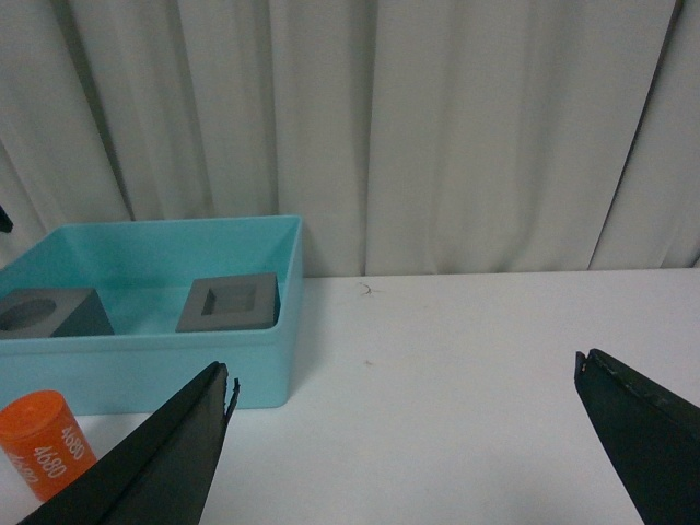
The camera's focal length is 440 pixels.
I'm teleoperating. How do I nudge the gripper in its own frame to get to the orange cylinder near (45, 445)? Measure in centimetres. left 23.1 centimetres; down 20.0 centimetres; forward 13.1 centimetres
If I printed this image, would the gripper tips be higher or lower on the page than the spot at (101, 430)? higher
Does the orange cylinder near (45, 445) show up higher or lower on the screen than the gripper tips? lower
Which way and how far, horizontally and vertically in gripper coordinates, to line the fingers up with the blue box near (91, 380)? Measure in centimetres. left 24.2 centimetres; down 21.2 centimetres
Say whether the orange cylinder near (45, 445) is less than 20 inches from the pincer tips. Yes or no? yes
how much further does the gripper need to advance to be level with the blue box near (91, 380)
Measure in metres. around 0.209 metres
